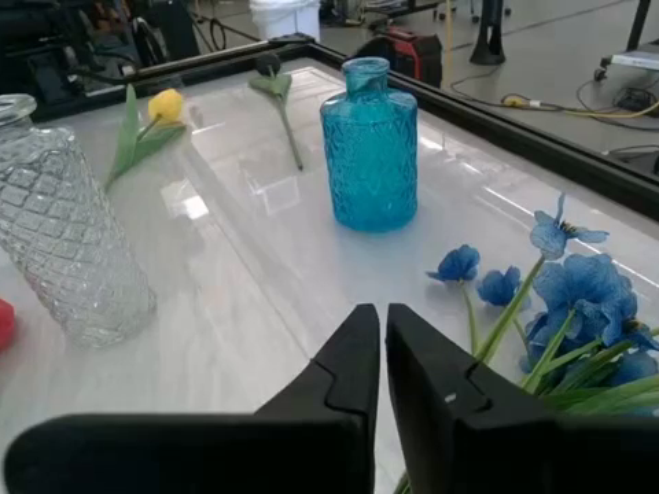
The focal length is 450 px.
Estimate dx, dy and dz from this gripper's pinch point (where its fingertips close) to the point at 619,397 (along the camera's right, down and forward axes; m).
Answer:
(0.104, 0.042, 0.065)

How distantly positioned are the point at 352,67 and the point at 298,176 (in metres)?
0.137

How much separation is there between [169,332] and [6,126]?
133mm

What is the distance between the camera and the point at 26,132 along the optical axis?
0.199m

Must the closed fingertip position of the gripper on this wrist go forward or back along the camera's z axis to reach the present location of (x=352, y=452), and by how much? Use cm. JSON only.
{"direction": "back", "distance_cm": 7.4}

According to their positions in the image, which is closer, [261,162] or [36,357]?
[36,357]

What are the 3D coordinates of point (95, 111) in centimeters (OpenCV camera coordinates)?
(-30.9, -17.9, 58.8)

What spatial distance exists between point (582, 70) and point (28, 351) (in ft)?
11.362

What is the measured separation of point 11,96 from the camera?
0.681 feet

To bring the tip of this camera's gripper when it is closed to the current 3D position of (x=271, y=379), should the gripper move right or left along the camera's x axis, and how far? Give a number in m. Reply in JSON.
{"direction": "left", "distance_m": 0.044}

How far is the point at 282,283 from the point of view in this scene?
28.8cm

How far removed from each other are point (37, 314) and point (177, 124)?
0.296 meters

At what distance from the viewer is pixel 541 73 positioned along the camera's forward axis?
115.46 inches

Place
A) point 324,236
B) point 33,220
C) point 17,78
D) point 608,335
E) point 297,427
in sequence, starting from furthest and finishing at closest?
1. point 17,78
2. point 324,236
3. point 33,220
4. point 608,335
5. point 297,427

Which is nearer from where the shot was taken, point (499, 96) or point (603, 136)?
point (603, 136)

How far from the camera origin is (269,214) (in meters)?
0.353

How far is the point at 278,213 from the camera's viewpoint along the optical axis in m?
0.354

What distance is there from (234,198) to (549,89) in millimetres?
2891

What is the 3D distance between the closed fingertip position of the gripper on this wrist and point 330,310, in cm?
15.8

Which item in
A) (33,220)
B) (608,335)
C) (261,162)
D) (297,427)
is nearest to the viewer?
(297,427)

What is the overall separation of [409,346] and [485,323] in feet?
0.602

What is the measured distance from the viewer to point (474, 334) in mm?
233

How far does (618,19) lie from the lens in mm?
3580

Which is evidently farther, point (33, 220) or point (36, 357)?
point (36, 357)

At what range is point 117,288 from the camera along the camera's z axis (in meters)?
0.244

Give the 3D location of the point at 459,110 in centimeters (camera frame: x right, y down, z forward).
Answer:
(13.3, -14.0, 44.8)

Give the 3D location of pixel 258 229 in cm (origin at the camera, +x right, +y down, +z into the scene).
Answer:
(-5.3, -1.3, 33.8)
